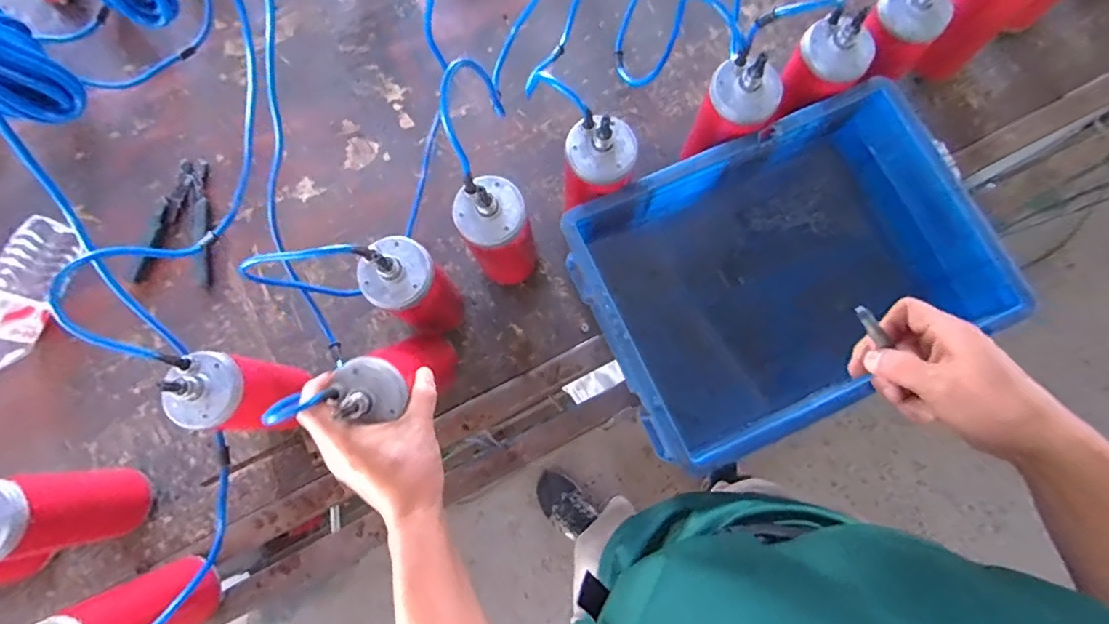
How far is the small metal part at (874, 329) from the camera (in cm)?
44.0
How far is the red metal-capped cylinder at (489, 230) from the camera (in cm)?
61.4
